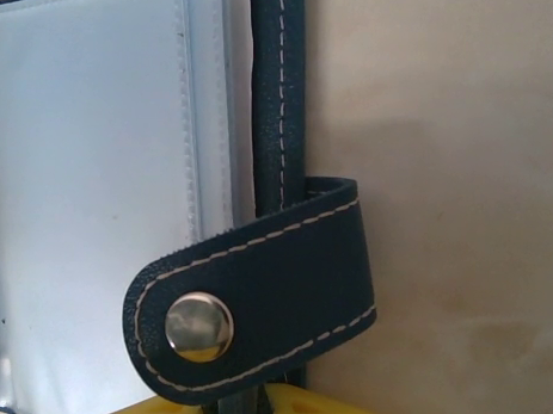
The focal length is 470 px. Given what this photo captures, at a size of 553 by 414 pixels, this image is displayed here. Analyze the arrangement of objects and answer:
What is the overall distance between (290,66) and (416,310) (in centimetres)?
4.8

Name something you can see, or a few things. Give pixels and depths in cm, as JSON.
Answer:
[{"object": "navy snap-button strap", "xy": [249, 295], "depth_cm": 6.3}]

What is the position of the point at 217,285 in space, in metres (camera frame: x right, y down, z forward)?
(-0.008, 0.011, 0.062)

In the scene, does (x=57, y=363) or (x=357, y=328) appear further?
(x=57, y=363)

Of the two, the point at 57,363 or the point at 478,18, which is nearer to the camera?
the point at 478,18

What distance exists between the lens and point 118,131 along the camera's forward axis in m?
0.091

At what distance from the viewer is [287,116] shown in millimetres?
82

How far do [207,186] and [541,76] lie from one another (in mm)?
56

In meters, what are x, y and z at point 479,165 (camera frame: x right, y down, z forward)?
(0.033, -0.007, 0.079)

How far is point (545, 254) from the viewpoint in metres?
0.077

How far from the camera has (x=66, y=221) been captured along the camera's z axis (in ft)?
0.318

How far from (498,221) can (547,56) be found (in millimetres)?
26

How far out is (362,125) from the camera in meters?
0.084

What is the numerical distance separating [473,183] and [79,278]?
0.259 feet

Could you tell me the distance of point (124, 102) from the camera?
9.0cm

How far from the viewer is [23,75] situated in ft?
0.320

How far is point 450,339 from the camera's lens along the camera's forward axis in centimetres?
8.2

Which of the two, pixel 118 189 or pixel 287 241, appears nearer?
pixel 287 241
